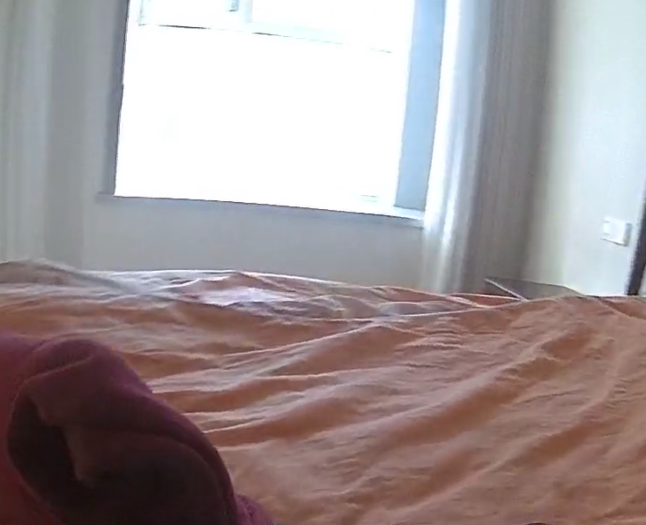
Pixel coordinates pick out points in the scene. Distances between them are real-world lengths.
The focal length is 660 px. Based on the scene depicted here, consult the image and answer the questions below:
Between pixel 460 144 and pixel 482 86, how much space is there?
0.285 meters

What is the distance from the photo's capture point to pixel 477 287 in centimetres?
295.1

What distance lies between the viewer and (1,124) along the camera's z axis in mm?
2436

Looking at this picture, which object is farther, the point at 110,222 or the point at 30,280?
the point at 110,222

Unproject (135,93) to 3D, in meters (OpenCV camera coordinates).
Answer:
(-0.850, -0.814, 2.951)

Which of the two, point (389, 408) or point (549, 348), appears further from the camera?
point (549, 348)

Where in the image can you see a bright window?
[268,58]

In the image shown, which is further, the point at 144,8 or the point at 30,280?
the point at 144,8

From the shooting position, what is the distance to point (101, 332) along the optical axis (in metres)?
0.651

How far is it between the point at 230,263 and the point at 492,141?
1.288 meters

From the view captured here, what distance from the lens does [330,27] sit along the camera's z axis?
11.293 feet

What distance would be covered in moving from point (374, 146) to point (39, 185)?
1810mm

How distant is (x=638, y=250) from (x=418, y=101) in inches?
67.37

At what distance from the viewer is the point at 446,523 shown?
0.444m

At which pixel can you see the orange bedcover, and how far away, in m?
(488, 411), 0.657 m

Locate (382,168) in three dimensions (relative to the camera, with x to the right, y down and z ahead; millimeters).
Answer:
(334, -518, 3611)

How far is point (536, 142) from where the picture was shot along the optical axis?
114.43 inches

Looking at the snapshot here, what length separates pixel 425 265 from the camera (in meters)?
3.014

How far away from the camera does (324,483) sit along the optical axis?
464 millimetres
